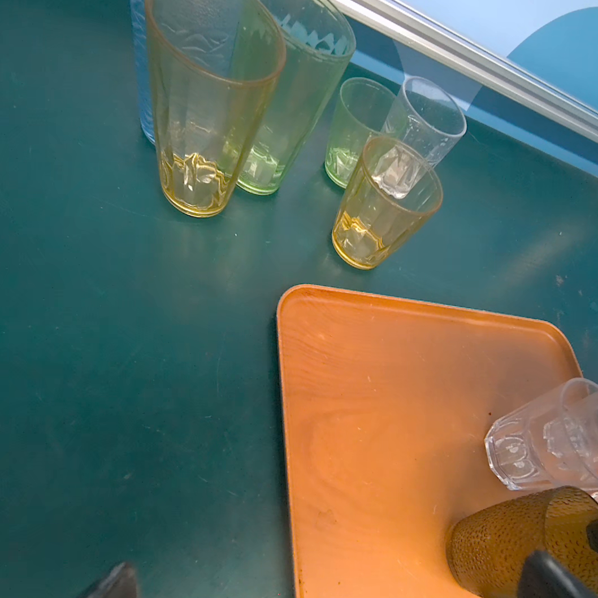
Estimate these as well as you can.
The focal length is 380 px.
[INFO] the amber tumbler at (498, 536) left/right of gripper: Right.
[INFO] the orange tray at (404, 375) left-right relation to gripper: Right.
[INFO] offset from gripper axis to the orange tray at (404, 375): Right by 8cm / down by 9cm.
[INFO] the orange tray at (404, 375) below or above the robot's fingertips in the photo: Above.
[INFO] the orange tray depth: 36cm.
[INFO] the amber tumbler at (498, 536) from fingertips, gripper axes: Right by 12cm / down by 13cm / forward by 12cm.
